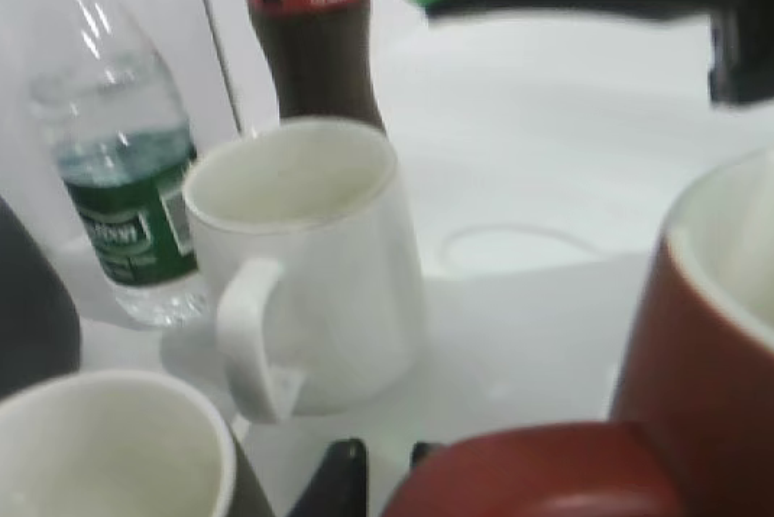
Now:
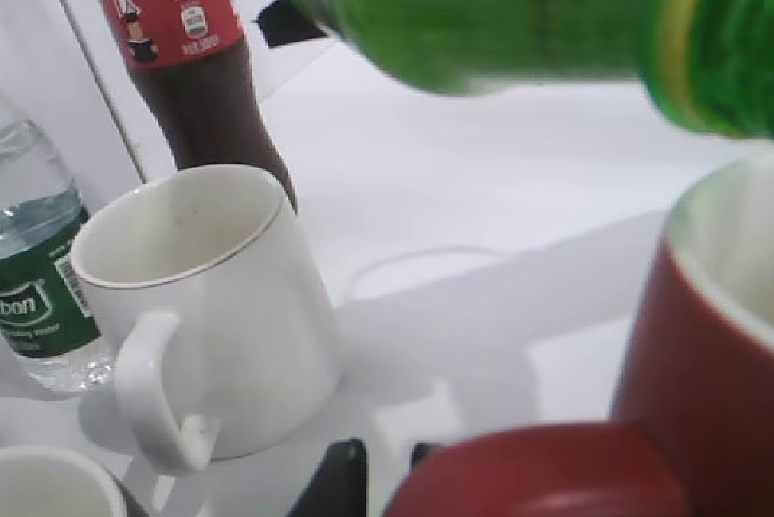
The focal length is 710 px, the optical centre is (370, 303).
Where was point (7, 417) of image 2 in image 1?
[92, 339]
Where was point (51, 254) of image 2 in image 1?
[159, 187]
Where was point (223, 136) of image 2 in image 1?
[332, 91]
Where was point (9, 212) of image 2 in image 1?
[124, 139]
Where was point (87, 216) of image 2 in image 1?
[196, 154]
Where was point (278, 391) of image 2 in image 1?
[364, 355]
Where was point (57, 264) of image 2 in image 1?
[163, 198]
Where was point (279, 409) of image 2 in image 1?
[362, 372]
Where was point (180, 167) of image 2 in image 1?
[283, 115]
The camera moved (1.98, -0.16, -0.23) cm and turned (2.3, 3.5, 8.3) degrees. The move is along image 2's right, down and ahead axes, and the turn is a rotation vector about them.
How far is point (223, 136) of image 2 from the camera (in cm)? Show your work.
Same point in image 1: (332, 91)
Lens distortion: small
Corrected for the turn = (332, 91) rotated by (-2.3, -3.5, -8.3) degrees = (261, 131)
Disparity in x = 261 - 223 = 38 px
Pixels from centre = 261 - 370 = -109 px
Depth = (focal length * move right - pixels from centre * move ahead) / disparity = (710 * 1.98 - (-109) * (-0.23)) / 38 = (1405.8 - 25.07) / 38 = 1380.73 / 38 = 36.3 cm
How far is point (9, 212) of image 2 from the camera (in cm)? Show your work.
Same point in image 1: (124, 139)
Lens distortion: small
Corrected for the turn = (124, 139) rotated by (-2.3, -3.5, -8.3) degrees = (57, 206)
Disparity in x = 57 - 9 = 48 px
Pixels from centre = 57 - 370 = -313 px
Depth = (focal length * move right - pixels from centre * move ahead) / disparity = (710 * 1.98 - (-313) * (-0.23)) / 48 = (1405.8 - 71.99) / 48 = 1333.81 / 48 = 27.8 cm
